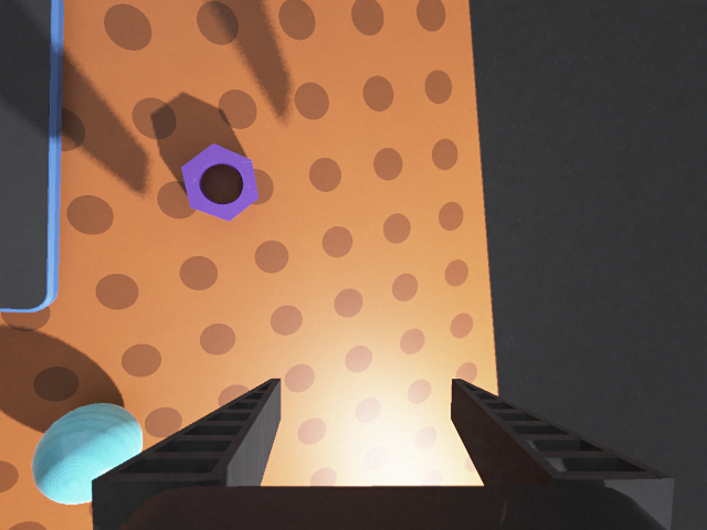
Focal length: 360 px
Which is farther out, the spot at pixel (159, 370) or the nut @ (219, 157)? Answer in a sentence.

Depth comparison of the spot at pixel (159, 370) and the nut @ (219, 157): the farther is the spot at pixel (159, 370).

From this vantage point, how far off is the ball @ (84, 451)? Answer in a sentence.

In this image, the depth of the ball @ (84, 451) is roughly 0.155 meters.

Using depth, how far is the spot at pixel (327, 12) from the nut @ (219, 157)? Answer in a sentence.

The segment joining the spot at pixel (327, 12) and the nut @ (219, 157) has a length of 0.098 meters.

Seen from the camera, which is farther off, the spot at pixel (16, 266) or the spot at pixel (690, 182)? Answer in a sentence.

Depth comparison of the spot at pixel (16, 266) and the spot at pixel (690, 182): the farther is the spot at pixel (690, 182).

